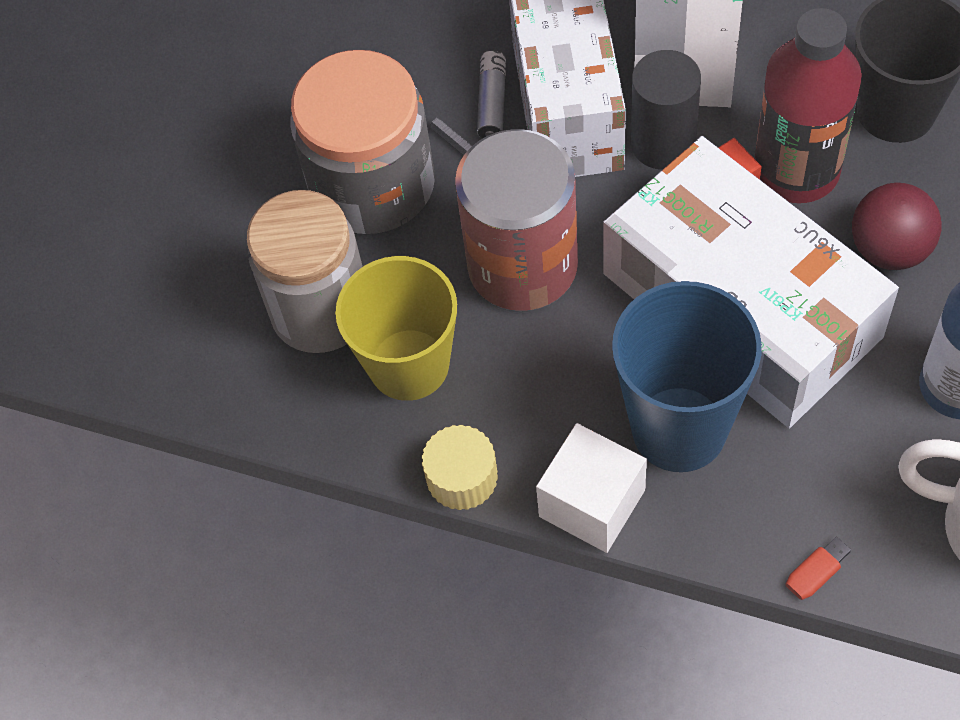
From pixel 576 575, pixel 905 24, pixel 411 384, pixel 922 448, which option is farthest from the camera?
pixel 576 575

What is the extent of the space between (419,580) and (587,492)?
90.2 centimetres

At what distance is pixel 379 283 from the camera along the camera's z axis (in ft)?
3.487

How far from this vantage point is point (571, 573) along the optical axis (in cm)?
186.5

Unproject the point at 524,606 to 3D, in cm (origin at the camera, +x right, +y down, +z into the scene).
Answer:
(4.9, 27.2, 185.1)

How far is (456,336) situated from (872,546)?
298mm

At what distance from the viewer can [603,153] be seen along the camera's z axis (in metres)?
1.137

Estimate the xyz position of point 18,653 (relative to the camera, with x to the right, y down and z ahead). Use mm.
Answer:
(-514, 327, 1866)

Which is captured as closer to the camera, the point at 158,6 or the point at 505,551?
the point at 158,6

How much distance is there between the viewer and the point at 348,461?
107.0cm

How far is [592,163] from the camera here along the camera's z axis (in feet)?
3.759

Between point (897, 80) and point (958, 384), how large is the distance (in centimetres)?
20.5

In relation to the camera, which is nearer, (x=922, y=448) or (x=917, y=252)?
(x=922, y=448)

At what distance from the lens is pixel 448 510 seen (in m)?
1.050

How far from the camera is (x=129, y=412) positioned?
1.097 meters

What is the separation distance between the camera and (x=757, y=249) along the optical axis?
104.5cm

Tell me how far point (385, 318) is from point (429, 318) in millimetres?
29
